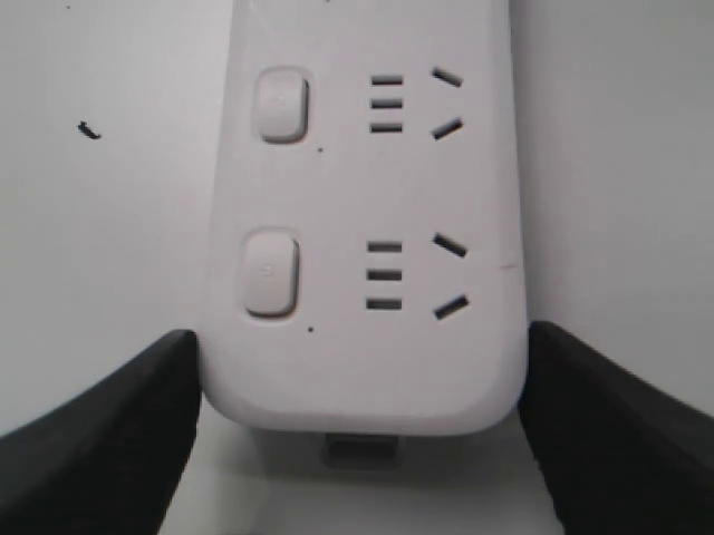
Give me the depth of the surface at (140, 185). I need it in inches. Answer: ~6.3 inches
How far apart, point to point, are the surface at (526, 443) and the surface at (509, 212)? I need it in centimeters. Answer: ~4.6 centimeters
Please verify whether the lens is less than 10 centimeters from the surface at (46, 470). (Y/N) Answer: Y
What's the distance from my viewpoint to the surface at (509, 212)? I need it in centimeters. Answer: ~11.7 centimeters
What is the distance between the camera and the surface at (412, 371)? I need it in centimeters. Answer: ~10.9 centimeters
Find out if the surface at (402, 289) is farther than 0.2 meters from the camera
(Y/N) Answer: N
